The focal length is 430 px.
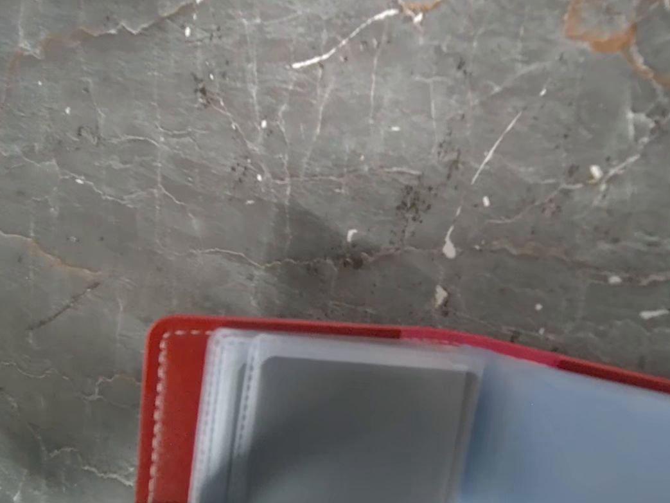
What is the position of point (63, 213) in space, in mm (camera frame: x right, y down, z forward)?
(-93, -12, 166)

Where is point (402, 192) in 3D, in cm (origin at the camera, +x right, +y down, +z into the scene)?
(1.9, -1.5, 12.1)

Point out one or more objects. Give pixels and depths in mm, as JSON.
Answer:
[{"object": "grey credit card", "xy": [362, 464], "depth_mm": 100}]

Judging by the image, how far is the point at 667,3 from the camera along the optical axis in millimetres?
97

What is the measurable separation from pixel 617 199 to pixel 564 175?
1.4 centimetres

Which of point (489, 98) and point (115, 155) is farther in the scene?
point (115, 155)

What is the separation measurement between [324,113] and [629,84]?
3.12 inches

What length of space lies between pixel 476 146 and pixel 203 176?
0.08 meters

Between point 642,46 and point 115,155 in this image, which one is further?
point 115,155

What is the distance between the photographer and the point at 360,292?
12.6 cm

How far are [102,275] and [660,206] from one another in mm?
171

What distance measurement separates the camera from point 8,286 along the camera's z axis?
177 millimetres

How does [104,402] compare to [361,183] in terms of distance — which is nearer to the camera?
[361,183]

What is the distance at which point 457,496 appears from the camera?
0.356 feet

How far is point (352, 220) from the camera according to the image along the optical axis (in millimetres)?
127

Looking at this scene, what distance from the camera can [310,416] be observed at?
3.84 inches

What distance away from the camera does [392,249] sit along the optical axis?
0.12 meters

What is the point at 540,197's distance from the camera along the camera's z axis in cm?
10.8
